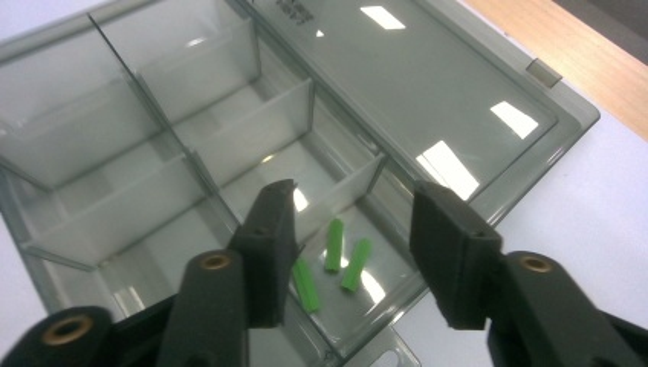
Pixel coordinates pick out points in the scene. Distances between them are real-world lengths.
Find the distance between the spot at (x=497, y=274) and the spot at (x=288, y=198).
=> ~0.053 meters
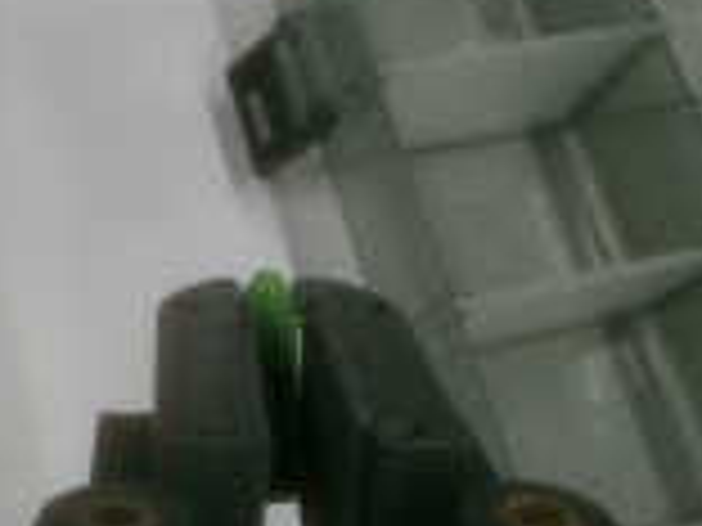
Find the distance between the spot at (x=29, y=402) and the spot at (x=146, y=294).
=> ~0.034 meters
